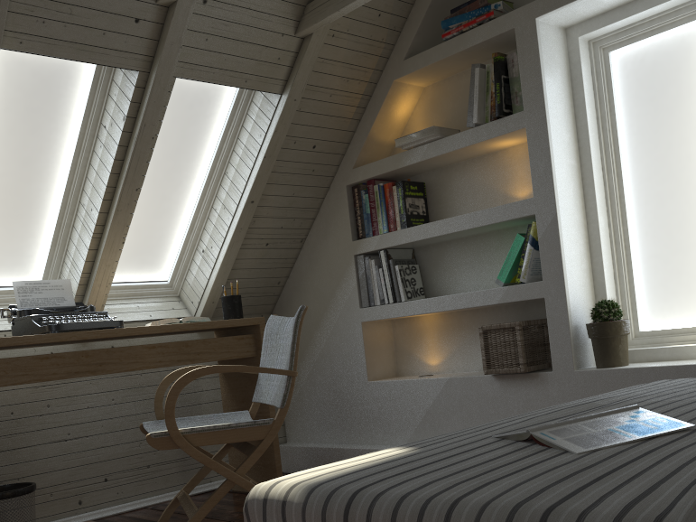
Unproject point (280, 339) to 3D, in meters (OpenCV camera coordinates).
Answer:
(-0.24, 0.28, 2.84)

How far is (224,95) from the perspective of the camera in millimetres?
3561

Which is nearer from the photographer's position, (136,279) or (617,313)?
(617,313)

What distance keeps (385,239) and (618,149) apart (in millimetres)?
1086

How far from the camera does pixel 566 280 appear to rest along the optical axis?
2954mm

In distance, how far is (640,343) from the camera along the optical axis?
3.02 m

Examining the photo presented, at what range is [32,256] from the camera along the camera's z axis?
352 centimetres

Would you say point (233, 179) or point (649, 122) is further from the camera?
point (233, 179)

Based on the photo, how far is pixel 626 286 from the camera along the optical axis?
3074 millimetres

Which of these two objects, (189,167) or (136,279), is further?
(136,279)

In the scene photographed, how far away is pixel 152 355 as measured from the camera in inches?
127

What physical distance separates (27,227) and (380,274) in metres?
1.53

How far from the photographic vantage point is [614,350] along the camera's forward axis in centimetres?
284

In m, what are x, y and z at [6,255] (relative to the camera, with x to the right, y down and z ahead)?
(-1.44, -0.02, 3.44)

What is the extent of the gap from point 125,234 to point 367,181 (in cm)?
111

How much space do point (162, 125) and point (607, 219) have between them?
189 centimetres

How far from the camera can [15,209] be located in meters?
3.33

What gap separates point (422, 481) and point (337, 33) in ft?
8.48

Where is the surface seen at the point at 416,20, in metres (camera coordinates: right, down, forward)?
(0.29, -1.01, 3.48)

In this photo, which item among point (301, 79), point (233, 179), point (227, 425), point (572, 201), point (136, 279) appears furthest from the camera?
point (136, 279)

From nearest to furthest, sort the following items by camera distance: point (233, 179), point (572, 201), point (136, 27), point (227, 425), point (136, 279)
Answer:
point (227, 425)
point (136, 27)
point (572, 201)
point (233, 179)
point (136, 279)

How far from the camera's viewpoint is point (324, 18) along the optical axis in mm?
3113

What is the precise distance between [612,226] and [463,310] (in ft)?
2.55
